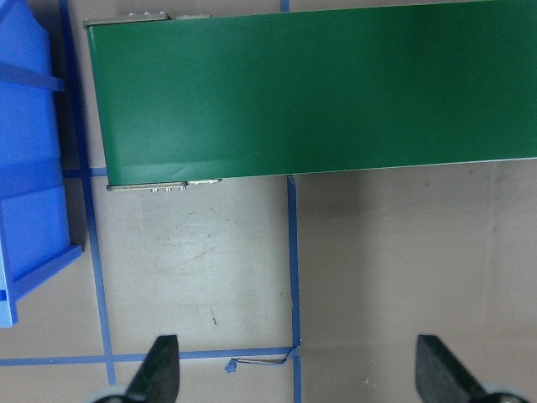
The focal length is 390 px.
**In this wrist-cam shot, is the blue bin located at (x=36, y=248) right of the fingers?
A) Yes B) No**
B

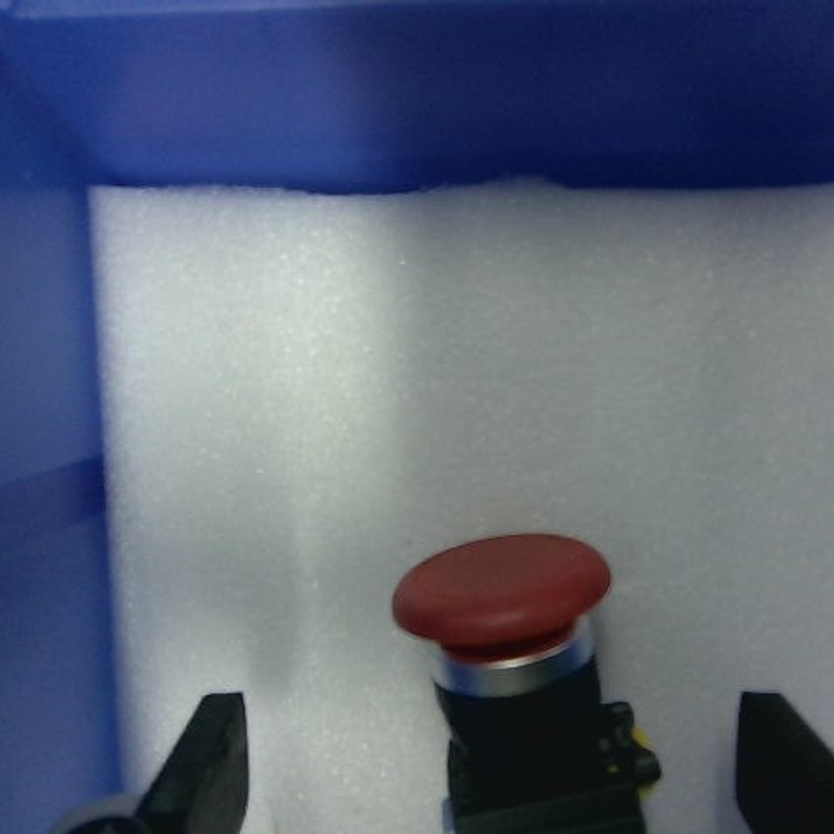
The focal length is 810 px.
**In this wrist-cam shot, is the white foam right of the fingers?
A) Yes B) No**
A

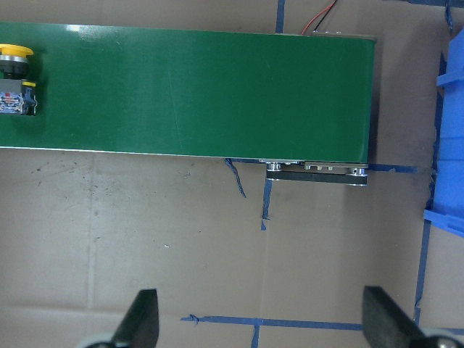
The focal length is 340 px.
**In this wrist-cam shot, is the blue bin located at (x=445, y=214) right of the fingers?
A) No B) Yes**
B

